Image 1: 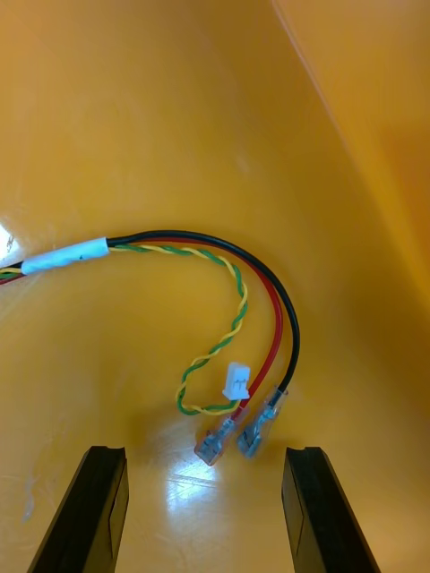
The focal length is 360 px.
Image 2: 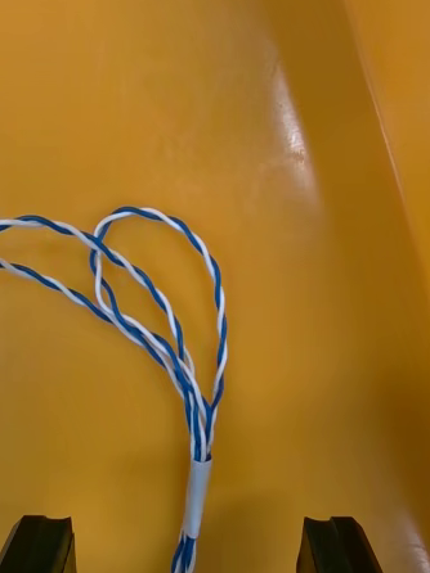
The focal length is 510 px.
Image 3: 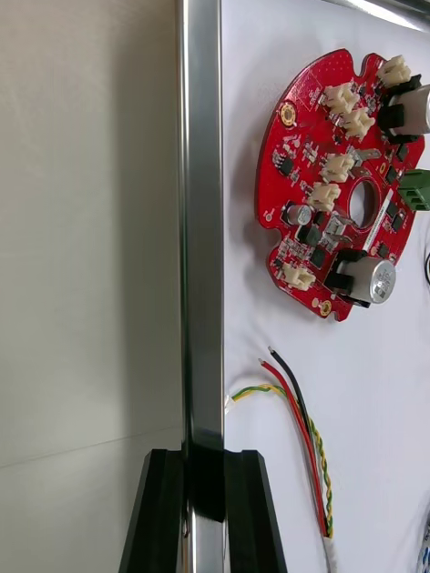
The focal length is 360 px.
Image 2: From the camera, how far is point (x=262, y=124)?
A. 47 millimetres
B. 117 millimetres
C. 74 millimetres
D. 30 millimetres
B
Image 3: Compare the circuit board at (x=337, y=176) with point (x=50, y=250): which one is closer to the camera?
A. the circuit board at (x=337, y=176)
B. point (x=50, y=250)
B
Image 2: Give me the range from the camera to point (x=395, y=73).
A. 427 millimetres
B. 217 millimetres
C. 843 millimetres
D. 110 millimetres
D
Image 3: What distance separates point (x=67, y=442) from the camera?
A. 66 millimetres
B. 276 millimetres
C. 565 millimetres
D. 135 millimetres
D
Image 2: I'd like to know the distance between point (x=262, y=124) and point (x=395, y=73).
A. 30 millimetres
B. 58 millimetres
A
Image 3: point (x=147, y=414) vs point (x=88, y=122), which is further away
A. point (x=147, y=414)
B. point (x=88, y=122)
A
